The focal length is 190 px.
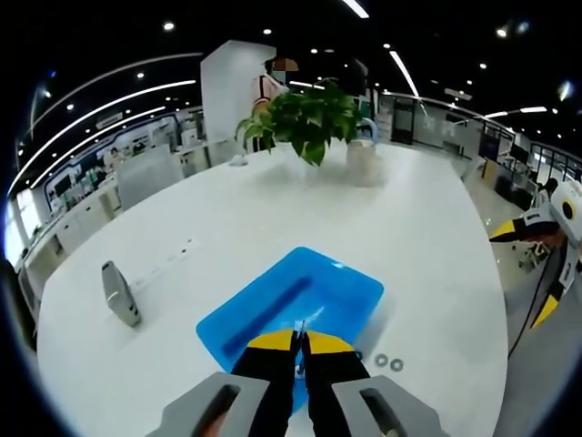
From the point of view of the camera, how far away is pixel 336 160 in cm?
81.2

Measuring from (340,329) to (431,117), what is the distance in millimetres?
6334

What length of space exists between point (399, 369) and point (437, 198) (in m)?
0.536

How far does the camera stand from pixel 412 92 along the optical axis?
3672 millimetres

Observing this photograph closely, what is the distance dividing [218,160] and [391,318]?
3125mm

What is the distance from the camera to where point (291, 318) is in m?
0.221

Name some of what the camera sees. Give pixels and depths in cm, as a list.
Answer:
- blue container (314, 295): 24.8 cm
- potted plant (305, 119): 45.7 cm

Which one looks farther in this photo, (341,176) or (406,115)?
(406,115)

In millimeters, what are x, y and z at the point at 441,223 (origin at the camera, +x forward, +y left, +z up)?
(375, -341, 30)

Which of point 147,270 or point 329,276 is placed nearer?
point 329,276

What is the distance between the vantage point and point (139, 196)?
91.8 cm

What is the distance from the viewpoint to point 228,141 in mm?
2428

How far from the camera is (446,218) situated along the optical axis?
0.392m

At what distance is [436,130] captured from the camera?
396.2 centimetres

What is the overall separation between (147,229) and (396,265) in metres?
0.603

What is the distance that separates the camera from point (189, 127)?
3.654m

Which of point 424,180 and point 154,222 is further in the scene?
point 424,180

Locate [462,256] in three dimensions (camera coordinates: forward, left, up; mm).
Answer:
(280, -320, -41)
